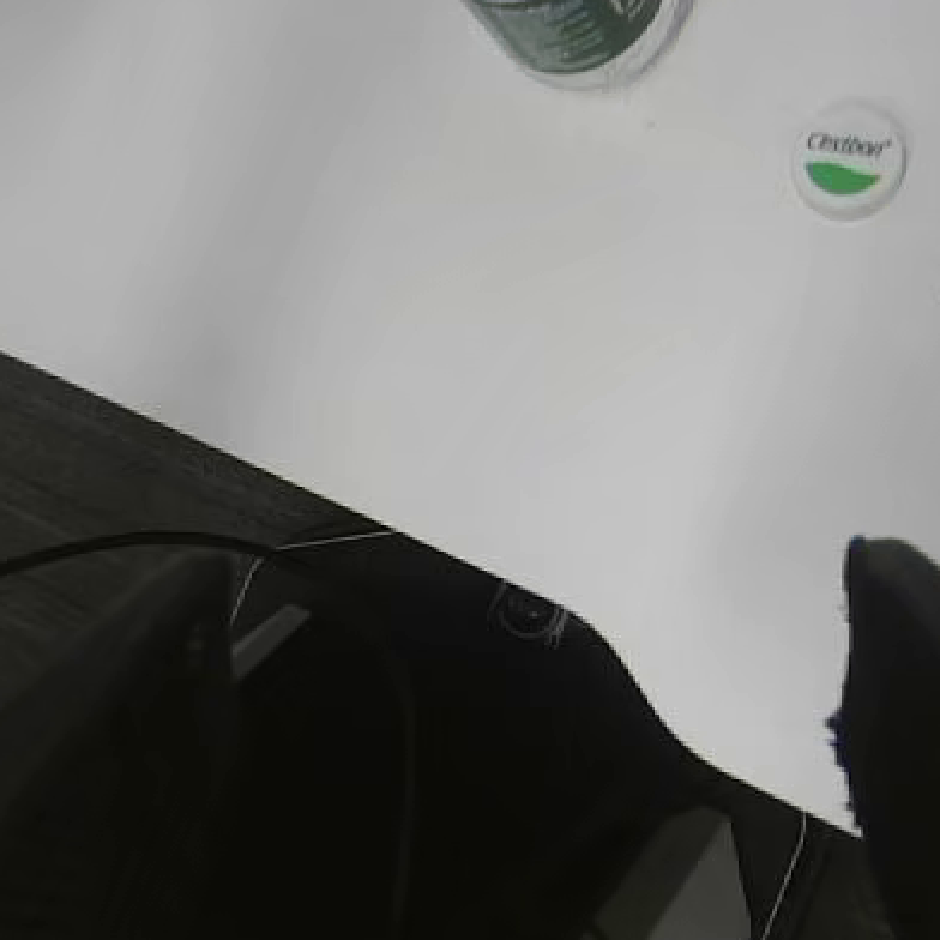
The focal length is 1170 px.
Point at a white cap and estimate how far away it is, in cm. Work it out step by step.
Pixel: (850, 152)
Edge pixels: (816, 207), (885, 115)
Apparent size = sqrt((885 - 816)**2 + (207 - 115)**2) = 115 px
Physical size ~ 3.3 cm
Depth = focal length * physical size / apparent size = 1170 * 3.3 / 115 = 33.6 cm
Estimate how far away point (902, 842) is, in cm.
10.4
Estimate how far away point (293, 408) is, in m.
0.40
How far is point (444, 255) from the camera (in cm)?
38.5
